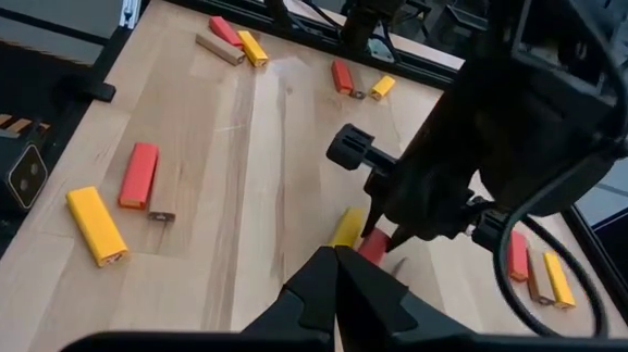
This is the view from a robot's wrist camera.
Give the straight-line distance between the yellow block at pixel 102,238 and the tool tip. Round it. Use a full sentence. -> The separation between the fingertips and the yellow block at pixel 102,238 measures 26 cm.
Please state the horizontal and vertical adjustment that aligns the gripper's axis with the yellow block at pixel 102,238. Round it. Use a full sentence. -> Aligning the claw with the yellow block at pixel 102,238 in the tool frame takes 18 cm to the left and 8 cm down.
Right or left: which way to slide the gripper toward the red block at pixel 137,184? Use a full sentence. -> The red block at pixel 137,184 is positioned to the gripper's left.
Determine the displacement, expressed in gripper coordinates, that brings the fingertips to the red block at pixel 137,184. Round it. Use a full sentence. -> Using the gripper's own axes, the move from the fingertips to the red block at pixel 137,184 is 17 cm to the left, 5 cm down and 22 cm forward.
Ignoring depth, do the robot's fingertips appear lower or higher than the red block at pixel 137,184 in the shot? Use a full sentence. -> The robot's fingertips are lower in the shot.
